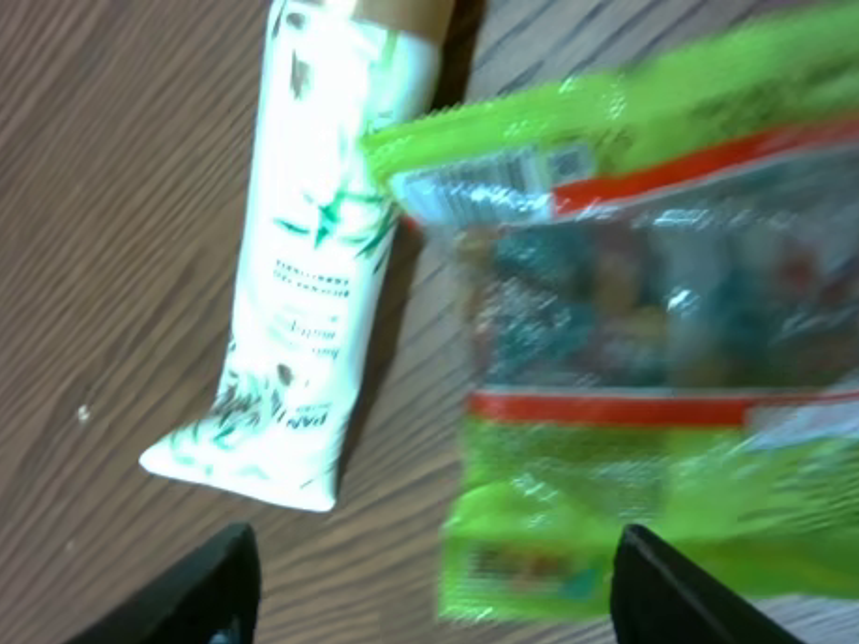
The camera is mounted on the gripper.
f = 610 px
- Tell me how to nudge the arm so it's aiming right at the packet at <710, 270>. Use cm.
- Right 7 centimetres, up 2 centimetres
- Tell me how to nudge the arm so it's aiming right at the white tube at <349, 66>. Use cm.
- Left 2 centimetres, up 7 centimetres
- find the forward offset of the packet at <710, 270> from the fingertips along the tool axis
Use cm.
- Approx. 8 centimetres
- Distance the end effector must still advance to draw level with the white tube at <349, 66>? Use cm.
- Approx. 9 centimetres
